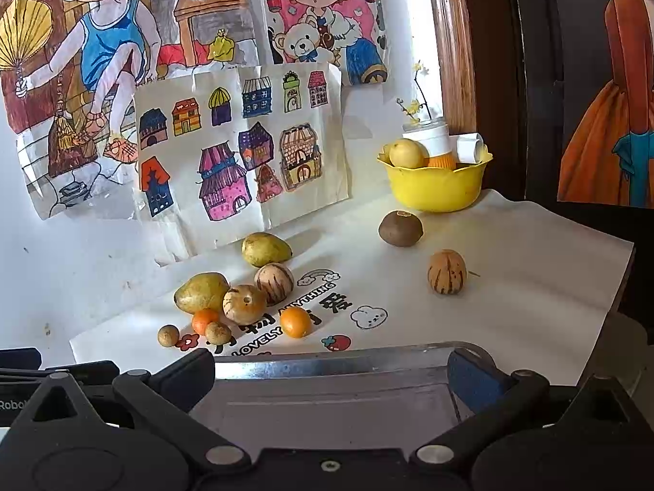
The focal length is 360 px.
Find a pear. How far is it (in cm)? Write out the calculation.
Position in the image: (205, 290)
Endpoints: (200, 273), (202, 309)
Size in the image = sqrt((202 - 200)^2 + (309 - 273)^2) = 36 px
Physical size: about 4.4 cm
Depth = focal length * physical size / size in the image = 360 * 4.4 / 36 = 44.0 cm
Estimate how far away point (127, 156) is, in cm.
40.9
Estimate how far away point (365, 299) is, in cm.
43.8
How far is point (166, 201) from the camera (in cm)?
46.7
